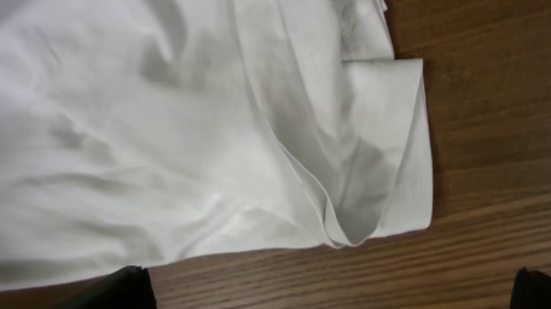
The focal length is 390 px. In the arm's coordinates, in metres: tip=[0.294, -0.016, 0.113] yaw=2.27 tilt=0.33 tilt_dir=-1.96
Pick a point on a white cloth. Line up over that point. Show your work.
White cloth: pixel (189, 112)
Spot straight below the gripper: (369, 176)
Error right in the image ~ -0.107 m
Error up in the image ~ 0.033 m
Image right, in the arm's axes = (cos(yaw), sin(yaw)) = (cos(2.27), sin(2.27)) = (-0.644, 0.765)
Image up, in the arm's axes = (-sin(yaw), cos(yaw)) = (-0.765, -0.644)
Move = error right * image right + error up * image up = -0.107 * (-0.644, 0.765) + 0.033 * (-0.765, -0.644) = (0.044, -0.103) m
Target = tip + move = (0.294, -0.016) + (0.044, -0.103) = (0.338, -0.119) m
Length of the move = sqrt(0.044**2 + (-0.103)**2) = 0.112 m
Lined up to begin with (within 0.02 m)? 0.112 >= 0.02, so no
